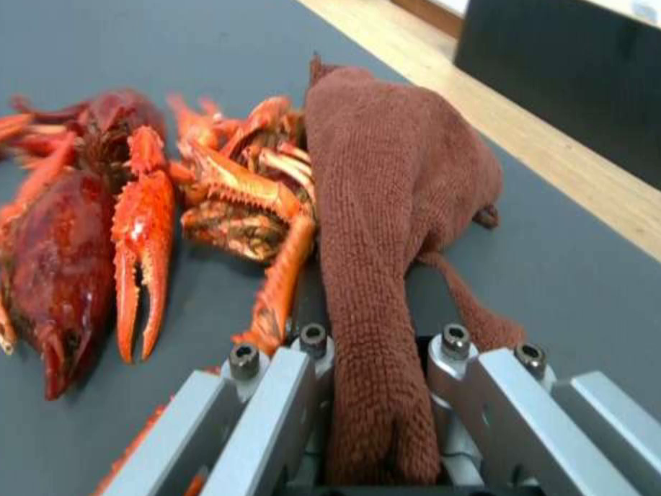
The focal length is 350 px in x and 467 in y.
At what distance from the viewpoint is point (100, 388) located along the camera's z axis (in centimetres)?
13.2

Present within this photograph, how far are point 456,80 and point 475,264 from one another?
22.7 centimetres

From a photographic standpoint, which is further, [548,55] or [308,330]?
[548,55]

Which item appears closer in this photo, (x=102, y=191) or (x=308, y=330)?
(x=308, y=330)

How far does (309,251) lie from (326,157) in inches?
1.06

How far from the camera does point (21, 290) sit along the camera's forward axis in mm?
129

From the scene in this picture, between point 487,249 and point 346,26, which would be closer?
point 487,249

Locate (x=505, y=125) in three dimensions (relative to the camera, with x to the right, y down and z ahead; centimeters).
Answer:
(15.2, -8.0, 30.5)

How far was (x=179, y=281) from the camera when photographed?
0.163 metres

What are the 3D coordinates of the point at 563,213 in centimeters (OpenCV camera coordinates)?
(14.5, -1.6, 21.9)

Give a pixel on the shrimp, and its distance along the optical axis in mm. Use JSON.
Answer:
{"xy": [225, 180], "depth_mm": 153}

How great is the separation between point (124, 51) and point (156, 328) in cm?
20.4

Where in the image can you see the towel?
(378, 223)

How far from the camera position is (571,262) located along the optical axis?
0.615ft

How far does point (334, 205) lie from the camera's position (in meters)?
0.113

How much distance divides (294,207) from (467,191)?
3.04 inches

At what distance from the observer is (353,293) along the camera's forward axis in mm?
96

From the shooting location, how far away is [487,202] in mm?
187

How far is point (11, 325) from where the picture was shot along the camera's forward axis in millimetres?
132
